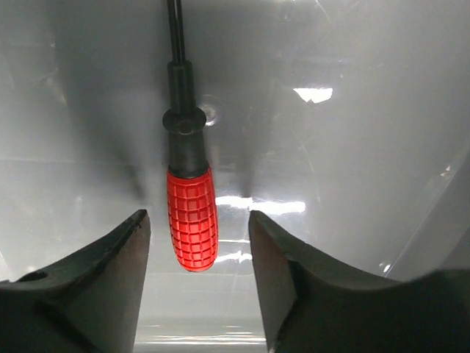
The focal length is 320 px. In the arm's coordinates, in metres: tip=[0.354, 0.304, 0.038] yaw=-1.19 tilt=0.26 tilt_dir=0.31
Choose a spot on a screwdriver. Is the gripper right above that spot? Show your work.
Screwdriver: at (192, 220)
Where the gripper would land: (200, 217)
Gap right in the picture ≈ -0.003 m
Gap up in the picture ≈ 0.006 m
Picture right, in the arm's axes = (cos(yaw), sin(yaw)) = (cos(-1.19), sin(-1.19)) = (0.372, -0.928)
Picture up, in the arm's axes = (-sin(yaw), cos(yaw)) = (0.928, 0.372)
Move = gap right × picture right + gap up × picture up = -0.003 × (0.372, -0.928) + 0.006 × (0.928, 0.372) = (0.004, 0.005) m
Target = tip + move = (0.354, 0.304) + (0.004, 0.005) = (0.358, 0.309) m
Length of the move = √(0.004² + 0.005²) = 0.006 m
Lined up (within 0.02 m)? 0.006 < 0.02, so yes
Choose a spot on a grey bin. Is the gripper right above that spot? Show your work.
Grey bin: at (38, 146)
Where the gripper would land: (200, 217)
Gap right in the picture ≈ -0.071 m
Gap up in the picture ≈ 0.032 m
Picture right, in the arm's axes = (cos(yaw), sin(yaw)) = (cos(-1.19), sin(-1.19)) = (0.372, -0.928)
Picture up, in the arm's axes = (-sin(yaw), cos(yaw)) = (0.928, 0.372)
Move = gap right × picture right + gap up × picture up = -0.071 × (0.372, -0.928) + 0.032 × (0.928, 0.372) = (0.003, 0.078) m
Target = tip + move = (0.354, 0.304) + (0.003, 0.078) = (0.357, 0.382) m
Length of the move = √(0.003² + 0.078²) = 0.078 m
Lined up (within 0.02 m)? 0.078 ≥ 0.02, so no
